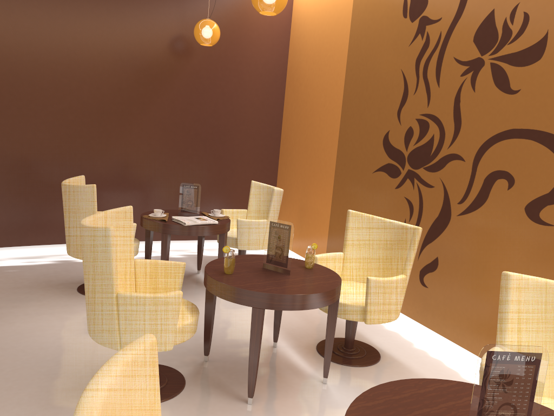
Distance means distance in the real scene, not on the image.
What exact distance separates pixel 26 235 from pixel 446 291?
439cm

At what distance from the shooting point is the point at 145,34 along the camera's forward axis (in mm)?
5643

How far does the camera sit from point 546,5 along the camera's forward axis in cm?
305

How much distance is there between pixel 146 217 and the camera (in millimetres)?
4515

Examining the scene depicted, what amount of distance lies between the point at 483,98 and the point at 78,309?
3551mm

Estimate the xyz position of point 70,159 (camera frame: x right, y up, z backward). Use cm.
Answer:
(-235, 55, -544)

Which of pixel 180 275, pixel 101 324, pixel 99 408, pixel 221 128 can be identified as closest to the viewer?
pixel 99 408

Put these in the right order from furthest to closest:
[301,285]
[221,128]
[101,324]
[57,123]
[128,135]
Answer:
[221,128], [128,135], [57,123], [301,285], [101,324]

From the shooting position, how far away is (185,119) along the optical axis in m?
6.04

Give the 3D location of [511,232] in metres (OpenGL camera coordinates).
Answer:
(1.58, -0.16, -3.24)

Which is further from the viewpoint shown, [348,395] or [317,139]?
[317,139]

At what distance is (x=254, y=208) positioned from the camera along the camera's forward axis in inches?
220

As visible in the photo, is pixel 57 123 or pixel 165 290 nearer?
pixel 165 290

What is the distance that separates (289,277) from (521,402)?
68.4 inches

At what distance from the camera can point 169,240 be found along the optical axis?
14.4 ft

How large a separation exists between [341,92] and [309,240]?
1.77 metres

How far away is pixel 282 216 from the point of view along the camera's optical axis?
656 centimetres

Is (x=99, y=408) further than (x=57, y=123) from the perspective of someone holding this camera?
No

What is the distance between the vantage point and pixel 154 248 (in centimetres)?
612

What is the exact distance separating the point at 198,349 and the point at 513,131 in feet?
8.67

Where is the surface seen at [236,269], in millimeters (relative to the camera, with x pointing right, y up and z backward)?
(-260, -390, -3048)

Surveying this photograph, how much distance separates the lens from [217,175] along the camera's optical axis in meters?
6.36

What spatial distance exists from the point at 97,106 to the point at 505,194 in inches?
173
